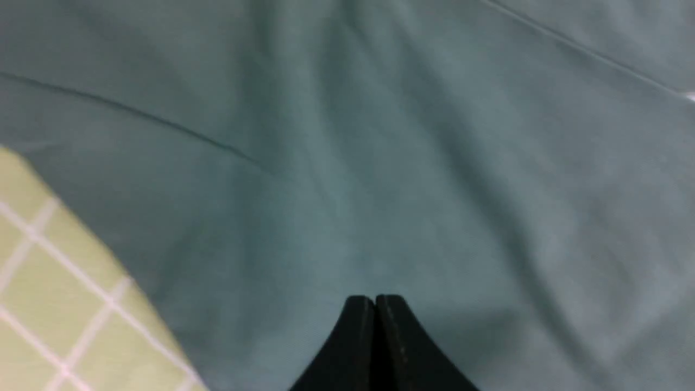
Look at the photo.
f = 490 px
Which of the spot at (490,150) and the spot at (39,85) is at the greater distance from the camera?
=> The spot at (39,85)
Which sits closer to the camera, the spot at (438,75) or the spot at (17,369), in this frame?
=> The spot at (438,75)
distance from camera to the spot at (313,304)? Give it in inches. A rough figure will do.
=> 8 inches
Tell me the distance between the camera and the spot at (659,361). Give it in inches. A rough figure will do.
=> 7 inches
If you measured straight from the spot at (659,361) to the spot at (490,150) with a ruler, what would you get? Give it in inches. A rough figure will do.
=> 4 inches
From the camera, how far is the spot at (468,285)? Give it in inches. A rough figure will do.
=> 8 inches
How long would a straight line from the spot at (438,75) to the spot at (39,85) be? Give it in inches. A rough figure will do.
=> 7 inches
